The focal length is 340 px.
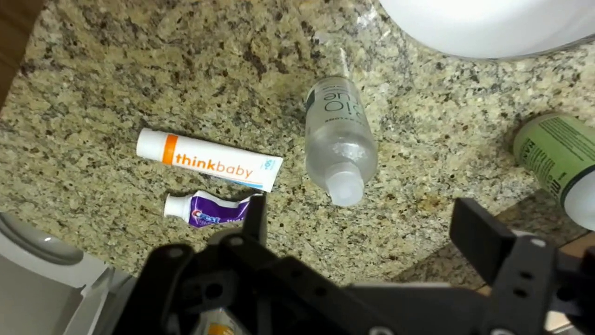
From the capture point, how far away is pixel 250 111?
0.381 m

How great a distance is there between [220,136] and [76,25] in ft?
0.576

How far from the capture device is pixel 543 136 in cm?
34.1

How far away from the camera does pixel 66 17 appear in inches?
13.07

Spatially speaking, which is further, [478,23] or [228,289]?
[478,23]

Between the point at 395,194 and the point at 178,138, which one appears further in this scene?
the point at 395,194

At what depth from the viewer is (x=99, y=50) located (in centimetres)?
34.9

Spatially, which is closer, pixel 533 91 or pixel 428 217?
pixel 533 91

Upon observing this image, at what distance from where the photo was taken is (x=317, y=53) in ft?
1.120

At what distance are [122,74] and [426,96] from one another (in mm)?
322

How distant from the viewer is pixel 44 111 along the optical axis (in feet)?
1.283

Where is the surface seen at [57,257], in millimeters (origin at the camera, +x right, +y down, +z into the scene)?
(-850, 315, 1211)

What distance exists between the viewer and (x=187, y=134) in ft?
1.313

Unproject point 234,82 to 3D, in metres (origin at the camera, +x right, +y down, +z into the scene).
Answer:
(-0.067, -0.092, 0.362)

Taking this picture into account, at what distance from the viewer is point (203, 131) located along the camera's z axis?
0.397 metres

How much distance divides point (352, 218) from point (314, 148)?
0.227 m

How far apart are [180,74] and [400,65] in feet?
0.750
